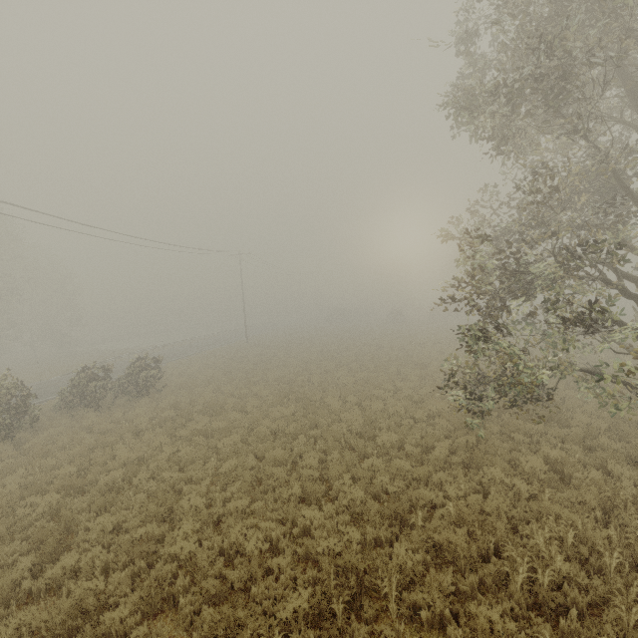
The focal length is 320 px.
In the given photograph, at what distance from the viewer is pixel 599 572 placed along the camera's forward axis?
232 inches

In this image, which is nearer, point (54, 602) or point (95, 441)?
point (54, 602)

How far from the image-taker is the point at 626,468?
26.7 ft

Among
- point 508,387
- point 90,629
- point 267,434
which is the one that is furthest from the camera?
point 267,434

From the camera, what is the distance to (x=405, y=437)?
38.0ft

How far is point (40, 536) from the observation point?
7504mm

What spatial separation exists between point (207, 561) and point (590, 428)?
11850 millimetres

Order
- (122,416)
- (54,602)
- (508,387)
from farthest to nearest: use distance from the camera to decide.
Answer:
(122,416) → (508,387) → (54,602)

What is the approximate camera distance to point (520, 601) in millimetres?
5332

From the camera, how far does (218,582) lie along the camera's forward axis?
601 cm

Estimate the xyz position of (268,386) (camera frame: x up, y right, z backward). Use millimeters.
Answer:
(-4117, -3080, -19516)

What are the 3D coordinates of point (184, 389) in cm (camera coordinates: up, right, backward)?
(-457, -871, -2073)

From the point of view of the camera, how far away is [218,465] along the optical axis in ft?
36.0

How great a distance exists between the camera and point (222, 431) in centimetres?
1261

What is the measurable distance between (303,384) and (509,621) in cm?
1502

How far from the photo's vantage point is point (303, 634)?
509 centimetres

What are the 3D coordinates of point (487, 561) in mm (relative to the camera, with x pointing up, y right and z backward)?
(-4884, 3400, -6418)

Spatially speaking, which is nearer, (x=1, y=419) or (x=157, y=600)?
(x=157, y=600)

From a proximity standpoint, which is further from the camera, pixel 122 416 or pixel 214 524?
pixel 122 416

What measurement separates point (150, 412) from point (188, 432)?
4.62 metres

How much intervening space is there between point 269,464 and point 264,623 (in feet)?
17.6

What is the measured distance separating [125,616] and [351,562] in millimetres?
4140
